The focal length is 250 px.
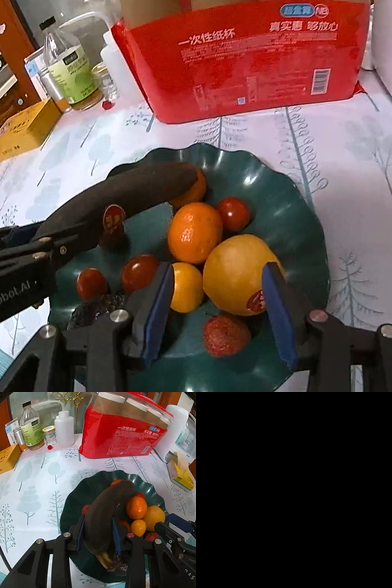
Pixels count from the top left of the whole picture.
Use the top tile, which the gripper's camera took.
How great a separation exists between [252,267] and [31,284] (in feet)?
0.381

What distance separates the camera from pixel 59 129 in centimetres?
41.4

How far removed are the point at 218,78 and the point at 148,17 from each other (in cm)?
10.2

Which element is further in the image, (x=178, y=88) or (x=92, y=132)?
(x=92, y=132)

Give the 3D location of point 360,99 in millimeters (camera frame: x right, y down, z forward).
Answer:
(222, -137, 269)

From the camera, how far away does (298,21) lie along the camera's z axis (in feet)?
0.601

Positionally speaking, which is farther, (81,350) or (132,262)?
(132,262)

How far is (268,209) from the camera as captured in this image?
0.199 meters

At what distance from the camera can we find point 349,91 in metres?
0.262

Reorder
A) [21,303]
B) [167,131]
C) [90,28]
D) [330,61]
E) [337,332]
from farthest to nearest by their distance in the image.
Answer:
[90,28] > [167,131] > [330,61] > [21,303] > [337,332]

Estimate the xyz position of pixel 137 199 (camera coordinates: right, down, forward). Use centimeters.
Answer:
(-4.1, 0.3, 17.0)

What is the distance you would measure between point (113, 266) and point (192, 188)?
4.02 inches

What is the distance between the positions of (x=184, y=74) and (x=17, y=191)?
330 mm

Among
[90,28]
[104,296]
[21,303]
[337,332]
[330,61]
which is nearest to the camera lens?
[337,332]

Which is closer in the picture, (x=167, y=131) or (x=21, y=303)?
(x=21, y=303)

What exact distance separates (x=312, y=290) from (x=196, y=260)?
0.082 m

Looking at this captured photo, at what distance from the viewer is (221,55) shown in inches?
8.70

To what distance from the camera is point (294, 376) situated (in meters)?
0.130

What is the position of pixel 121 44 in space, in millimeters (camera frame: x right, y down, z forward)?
(-82, -160, 220)

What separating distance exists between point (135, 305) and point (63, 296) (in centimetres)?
15.5

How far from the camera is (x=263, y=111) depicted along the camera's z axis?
29.1 cm

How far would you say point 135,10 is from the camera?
0.176 m

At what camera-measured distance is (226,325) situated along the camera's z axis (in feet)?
0.449
